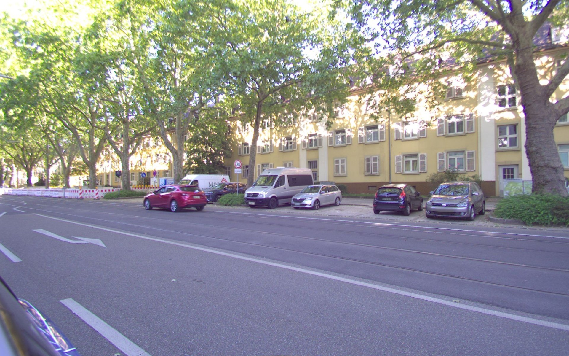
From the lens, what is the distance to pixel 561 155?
11455mm

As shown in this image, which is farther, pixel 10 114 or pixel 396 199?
pixel 10 114

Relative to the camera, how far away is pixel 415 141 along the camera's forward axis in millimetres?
25729

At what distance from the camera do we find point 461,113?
23.6 meters

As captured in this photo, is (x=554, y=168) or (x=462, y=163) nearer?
(x=554, y=168)

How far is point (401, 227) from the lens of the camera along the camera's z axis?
377 inches

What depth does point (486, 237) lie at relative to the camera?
7490mm

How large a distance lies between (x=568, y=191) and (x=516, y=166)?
1213 cm

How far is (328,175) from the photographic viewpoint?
31.1 metres

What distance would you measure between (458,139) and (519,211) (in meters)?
14.4

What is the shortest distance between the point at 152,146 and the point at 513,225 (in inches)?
2074

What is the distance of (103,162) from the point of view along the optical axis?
6564 cm

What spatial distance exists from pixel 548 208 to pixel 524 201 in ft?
3.46

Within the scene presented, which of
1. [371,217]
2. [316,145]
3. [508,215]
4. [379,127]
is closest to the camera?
[508,215]

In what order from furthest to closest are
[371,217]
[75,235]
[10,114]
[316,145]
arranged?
1. [10,114]
2. [316,145]
3. [371,217]
4. [75,235]

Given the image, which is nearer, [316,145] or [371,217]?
[371,217]

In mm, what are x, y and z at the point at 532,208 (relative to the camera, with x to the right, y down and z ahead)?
(9272, 1127, 10852)

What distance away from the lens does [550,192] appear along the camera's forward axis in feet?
37.2

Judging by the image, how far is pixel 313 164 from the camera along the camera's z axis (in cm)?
3241

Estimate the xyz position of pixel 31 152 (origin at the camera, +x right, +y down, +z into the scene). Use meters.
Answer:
(-53.06, -5.16, 63.10)

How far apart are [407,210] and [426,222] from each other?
7.42 feet

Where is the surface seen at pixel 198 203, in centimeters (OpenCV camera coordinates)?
(-408, 129, 1477)

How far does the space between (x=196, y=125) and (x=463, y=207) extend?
33.4 metres
